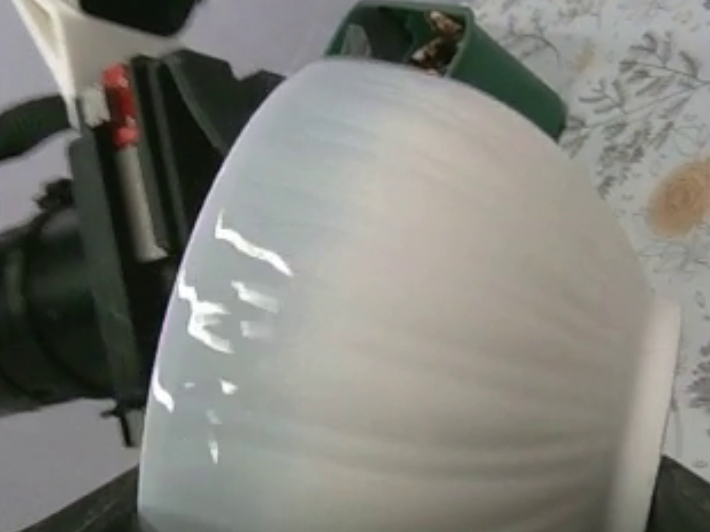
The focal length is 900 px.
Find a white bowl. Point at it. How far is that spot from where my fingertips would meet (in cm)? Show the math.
Where the fingertips would meet: at (407, 474), depth ≈ 14.9 cm
White bowl: at (422, 342), depth ≈ 11.1 cm
Forward = object depth − fingertip depth = 11.1 − 14.9 = -3.8 cm
Right of the fingertips ≈ 0.2 cm
Down from the fingertips ≈ -2.1 cm
Distance = √(forward² + right² + down²) = √((-3.8)² + 0.2² + (-2.1)²) = 4.3 cm
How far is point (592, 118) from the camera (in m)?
0.50
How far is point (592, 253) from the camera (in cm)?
12.7
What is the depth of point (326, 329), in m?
0.11
